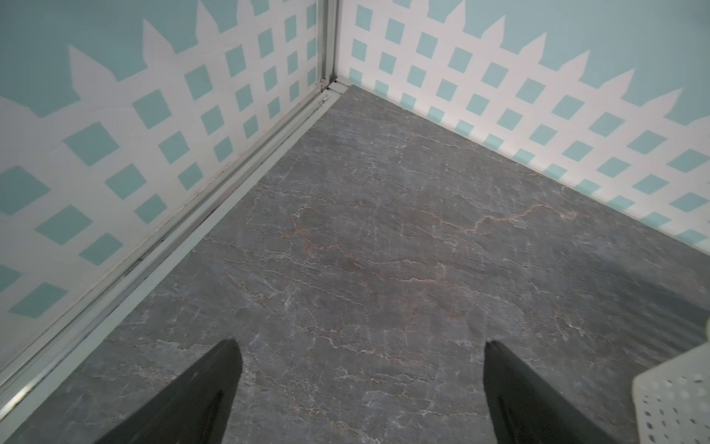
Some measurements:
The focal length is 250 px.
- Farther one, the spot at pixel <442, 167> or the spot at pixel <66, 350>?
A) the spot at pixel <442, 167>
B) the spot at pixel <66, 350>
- A)
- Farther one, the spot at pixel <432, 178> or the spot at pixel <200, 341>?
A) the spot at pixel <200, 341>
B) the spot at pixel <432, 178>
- B)
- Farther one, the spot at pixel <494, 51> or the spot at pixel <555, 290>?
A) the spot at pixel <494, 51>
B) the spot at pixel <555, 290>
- A)
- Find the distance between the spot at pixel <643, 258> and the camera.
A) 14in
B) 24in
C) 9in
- A)
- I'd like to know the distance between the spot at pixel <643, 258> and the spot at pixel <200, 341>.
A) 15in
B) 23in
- B)
